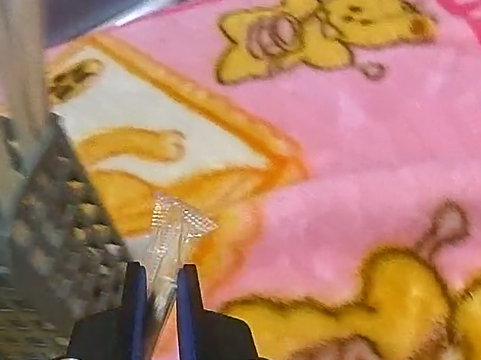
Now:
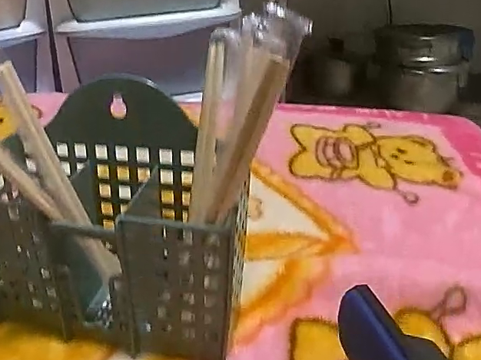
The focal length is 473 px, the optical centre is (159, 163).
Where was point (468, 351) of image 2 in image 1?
[477, 305]
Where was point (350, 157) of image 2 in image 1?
[292, 37]
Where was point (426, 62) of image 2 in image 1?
out of view
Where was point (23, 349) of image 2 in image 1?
out of view
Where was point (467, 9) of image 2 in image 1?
out of view
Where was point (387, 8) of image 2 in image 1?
out of view
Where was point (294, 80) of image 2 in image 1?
out of view
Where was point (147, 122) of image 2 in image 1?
out of view
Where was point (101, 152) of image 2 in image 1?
out of view
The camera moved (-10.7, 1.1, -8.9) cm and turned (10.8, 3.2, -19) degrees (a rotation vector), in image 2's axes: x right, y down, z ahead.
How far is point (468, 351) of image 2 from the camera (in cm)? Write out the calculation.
Same point in image 1: (477, 305)
Lens distortion: too large to triangulate
Estimated depth ≈ 25.0 cm
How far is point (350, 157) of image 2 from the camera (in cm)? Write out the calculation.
Same point in image 1: (292, 37)
Lens distortion: too large to triangulate
Estimated depth ≈ 52.4 cm
